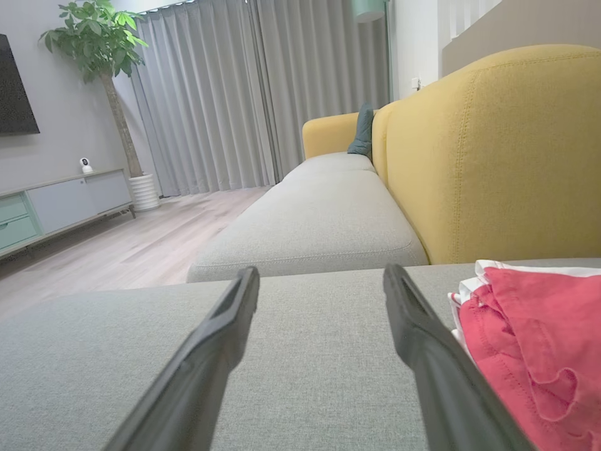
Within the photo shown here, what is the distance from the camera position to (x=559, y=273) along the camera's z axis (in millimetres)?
227

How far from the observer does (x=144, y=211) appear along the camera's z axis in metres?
3.486

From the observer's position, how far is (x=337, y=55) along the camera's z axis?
11.545 ft

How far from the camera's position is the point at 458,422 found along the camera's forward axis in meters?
0.056

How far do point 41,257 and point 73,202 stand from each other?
18.92 inches

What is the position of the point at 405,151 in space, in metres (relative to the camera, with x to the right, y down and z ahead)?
(0.319, -0.223, 0.941)

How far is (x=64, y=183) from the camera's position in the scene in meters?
2.455

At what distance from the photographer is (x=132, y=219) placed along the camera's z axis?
122.48 inches

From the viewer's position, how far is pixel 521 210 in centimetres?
51.2

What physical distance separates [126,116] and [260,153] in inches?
59.86

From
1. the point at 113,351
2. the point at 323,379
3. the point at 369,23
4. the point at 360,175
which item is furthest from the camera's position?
the point at 369,23

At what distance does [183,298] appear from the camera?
1.540 feet

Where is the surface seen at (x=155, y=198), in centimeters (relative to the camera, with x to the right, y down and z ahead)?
(-161.0, -29.0, 355.3)

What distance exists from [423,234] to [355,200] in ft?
0.920

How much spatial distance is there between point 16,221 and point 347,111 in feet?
10.378

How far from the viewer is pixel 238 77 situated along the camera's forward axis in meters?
3.718

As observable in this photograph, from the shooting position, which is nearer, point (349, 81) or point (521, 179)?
point (521, 179)

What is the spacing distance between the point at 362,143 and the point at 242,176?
203.7 cm

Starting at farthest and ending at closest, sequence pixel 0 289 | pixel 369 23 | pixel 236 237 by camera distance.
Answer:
1. pixel 369 23
2. pixel 0 289
3. pixel 236 237

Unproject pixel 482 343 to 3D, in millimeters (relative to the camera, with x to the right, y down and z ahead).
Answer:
(126, 82, 200)

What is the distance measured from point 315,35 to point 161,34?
1761mm

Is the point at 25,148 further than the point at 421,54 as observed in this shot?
Yes

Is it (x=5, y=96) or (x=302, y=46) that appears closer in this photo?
(x=5, y=96)
